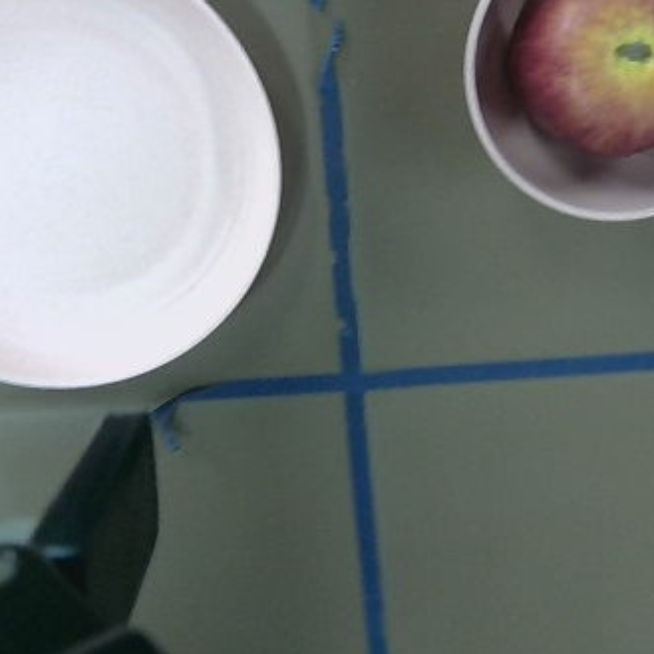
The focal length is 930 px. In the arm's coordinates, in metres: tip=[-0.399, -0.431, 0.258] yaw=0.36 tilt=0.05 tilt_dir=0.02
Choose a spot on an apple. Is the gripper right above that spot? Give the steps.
Apple: at (611, 50)
Spot straight below the gripper: (376, 172)
Offset right in the image ≈ 0.084 m
Offset up in the image ≈ 0.055 m
Image right, in the arm's axes = (cos(yaw), sin(yaw)) = (cos(0.36), sin(0.36)) = (0.936, 0.352)
Image up, in the arm's axes = (-sin(yaw), cos(yaw)) = (-0.352, 0.936)
Move = offset right × image right + offset up × image up = 0.084 × (0.936, 0.352) + 0.055 × (-0.352, 0.936) = (0.059, 0.081) m
Target = tip + move = (-0.399, -0.431) + (0.059, 0.081) = (-0.340, -0.350) m
Length of the move = √(0.059² + 0.081²) = 0.100 m
Lined up (within 0.02 m)? 0.100 ≥ 0.02, so no
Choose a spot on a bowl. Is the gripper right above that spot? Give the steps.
Bowl: at (647, 183)
Spot straight below the gripper: (376, 172)
Offset right in the image ≈ 0.110 m
Offset up in the image ≈ -0.001 m
Image right, in the arm's axes = (cos(yaw), sin(yaw)) = (cos(0.36), sin(0.36)) = (0.936, 0.352)
Image up, in the arm's axes = (-sin(yaw), cos(yaw)) = (-0.352, 0.936)
Move = offset right × image right + offset up × image up = 0.110 × (0.936, 0.352) + (-0.001) × (-0.352, 0.936) = (0.103, 0.038) m
Target = tip + move = (-0.399, -0.431) + (0.103, 0.038) = (-0.296, -0.393) m
Length of the move = √(0.103² + 0.038²) = 0.110 m
Lined up (within 0.02 m)? 0.110 ≥ 0.02, so no
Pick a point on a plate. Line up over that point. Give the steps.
Plate: at (40, 160)
Spot straight below the gripper: (376, 172)
Offset right in the image ≈ -0.147 m
Offset up in the image ≈ 0.009 m
Image right, in the arm's axes = (cos(yaw), sin(yaw)) = (cos(0.36), sin(0.36)) = (0.936, 0.352)
Image up, in the arm's axes = (-sin(yaw), cos(yaw)) = (-0.352, 0.936)
Move = offset right × image right + offset up × image up = -0.147 × (0.936, 0.352) + 0.009 × (-0.352, 0.936) = (-0.141, -0.043) m
Target = tip + move = (-0.399, -0.431) + (-0.141, -0.043) = (-0.540, -0.474) m
Length of the move = √((-0.141)² + (-0.043)²) = 0.147 m
Lined up before the move (within 0.02 m)? 0.147 ≥ 0.02, so no
